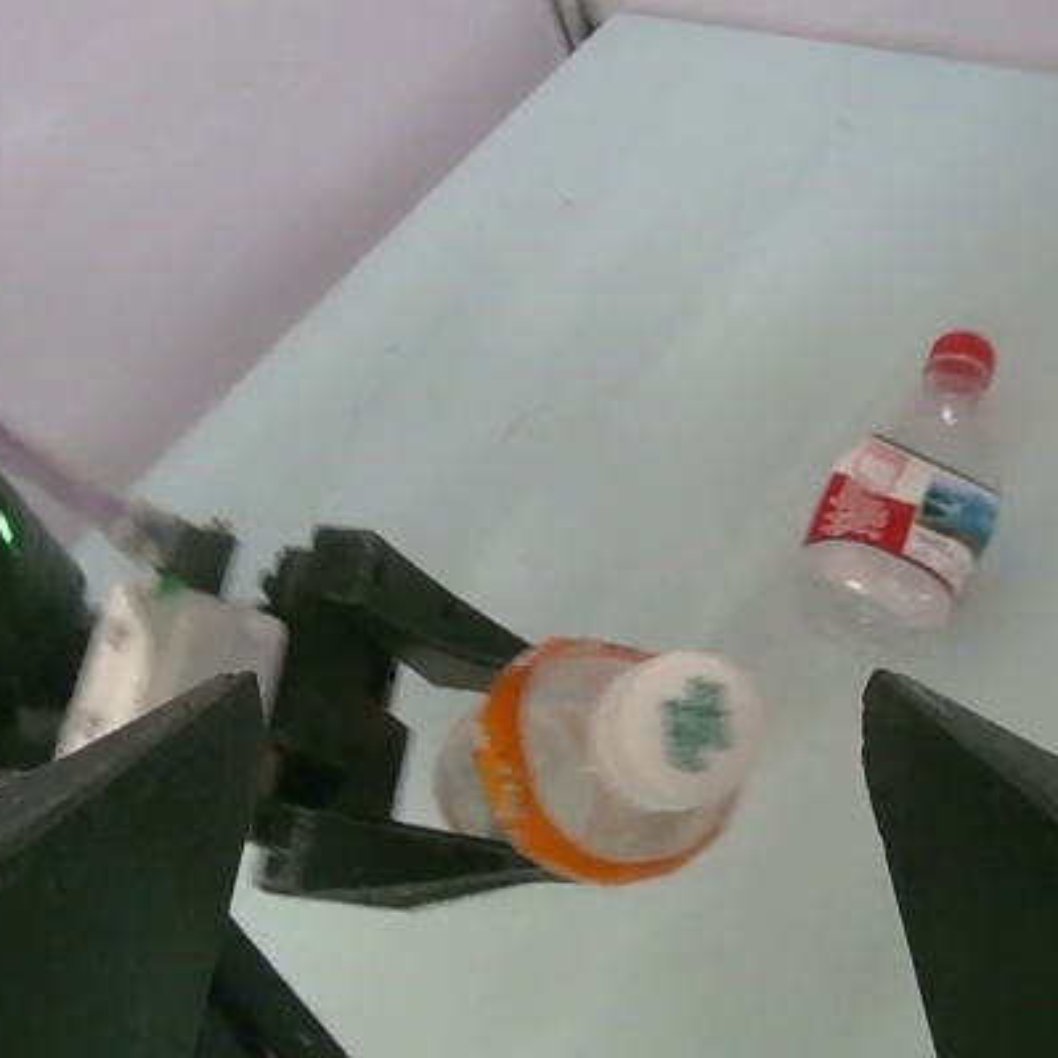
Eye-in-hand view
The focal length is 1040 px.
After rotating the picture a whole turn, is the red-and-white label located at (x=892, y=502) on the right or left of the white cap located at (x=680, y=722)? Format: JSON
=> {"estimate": "right"}
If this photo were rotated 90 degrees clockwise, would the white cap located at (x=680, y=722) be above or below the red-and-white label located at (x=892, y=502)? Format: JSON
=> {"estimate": "above"}
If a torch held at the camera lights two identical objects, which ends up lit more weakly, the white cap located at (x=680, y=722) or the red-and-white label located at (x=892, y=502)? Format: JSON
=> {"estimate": "the red-and-white label"}
